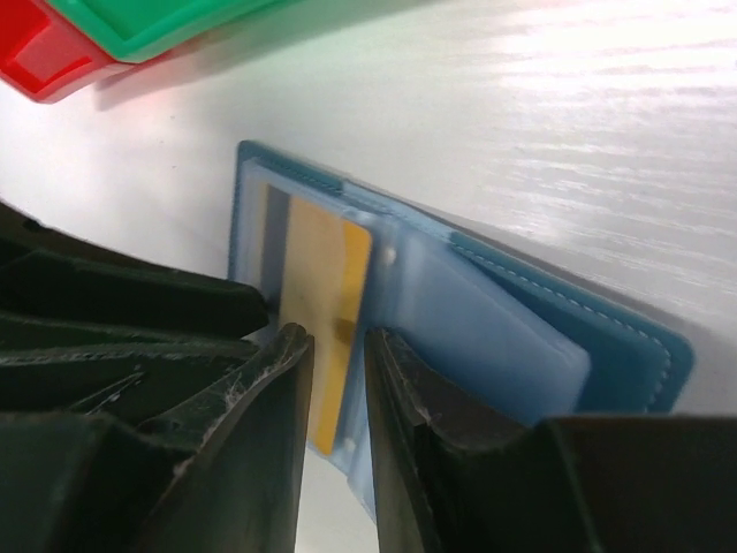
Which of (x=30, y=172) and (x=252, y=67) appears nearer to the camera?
(x=252, y=67)

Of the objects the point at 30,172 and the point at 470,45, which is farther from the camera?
the point at 30,172

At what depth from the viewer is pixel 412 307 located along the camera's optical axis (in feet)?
0.451

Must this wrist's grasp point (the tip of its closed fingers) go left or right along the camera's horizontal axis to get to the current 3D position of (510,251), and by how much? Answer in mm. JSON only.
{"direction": "right", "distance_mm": 44}

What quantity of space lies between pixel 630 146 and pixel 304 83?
0.331ft

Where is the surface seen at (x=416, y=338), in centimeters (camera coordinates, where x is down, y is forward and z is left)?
(1.7, 13.8, -1.3)

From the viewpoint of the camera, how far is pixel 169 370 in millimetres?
146

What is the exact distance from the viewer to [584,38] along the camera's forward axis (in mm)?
102

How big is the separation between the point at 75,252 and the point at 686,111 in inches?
6.67

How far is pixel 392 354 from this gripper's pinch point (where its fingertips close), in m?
0.037

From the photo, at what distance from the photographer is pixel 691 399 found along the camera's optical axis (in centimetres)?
10.2

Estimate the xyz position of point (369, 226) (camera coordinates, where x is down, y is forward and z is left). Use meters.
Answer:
(-0.015, 0.144, 0.000)

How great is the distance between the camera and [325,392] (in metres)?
0.167

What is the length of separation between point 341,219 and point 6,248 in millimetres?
105

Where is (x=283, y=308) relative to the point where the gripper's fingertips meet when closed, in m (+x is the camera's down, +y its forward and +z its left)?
(-0.006, 0.027, 0.021)

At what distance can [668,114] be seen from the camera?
0.095 m

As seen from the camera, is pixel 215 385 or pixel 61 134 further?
pixel 61 134

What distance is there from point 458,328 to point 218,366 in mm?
74

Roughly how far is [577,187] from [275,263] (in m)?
0.105

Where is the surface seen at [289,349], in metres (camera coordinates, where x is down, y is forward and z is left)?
(0.017, 0.116, 0.019)

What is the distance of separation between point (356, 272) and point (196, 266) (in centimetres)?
11.7

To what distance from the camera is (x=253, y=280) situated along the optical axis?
0.189 meters

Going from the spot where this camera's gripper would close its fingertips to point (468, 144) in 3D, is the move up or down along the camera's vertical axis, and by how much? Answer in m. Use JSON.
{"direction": "up", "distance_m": 0.051}

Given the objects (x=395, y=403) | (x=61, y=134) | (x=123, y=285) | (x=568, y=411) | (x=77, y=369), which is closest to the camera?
(x=395, y=403)

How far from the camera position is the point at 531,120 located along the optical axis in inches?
4.46

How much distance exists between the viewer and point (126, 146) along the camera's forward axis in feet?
0.861

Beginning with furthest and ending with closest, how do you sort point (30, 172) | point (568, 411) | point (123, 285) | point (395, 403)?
point (30, 172) → point (123, 285) → point (568, 411) → point (395, 403)
